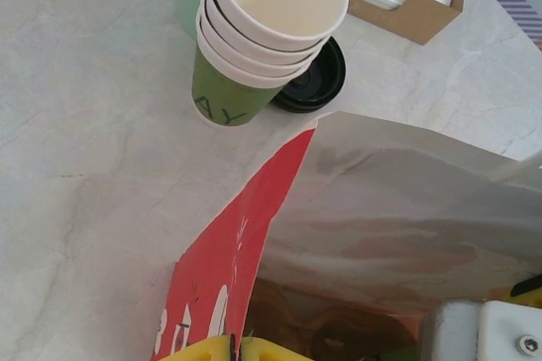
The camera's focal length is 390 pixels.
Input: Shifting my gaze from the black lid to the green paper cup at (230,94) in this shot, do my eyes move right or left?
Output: left
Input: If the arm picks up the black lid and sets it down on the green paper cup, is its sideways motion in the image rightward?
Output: no
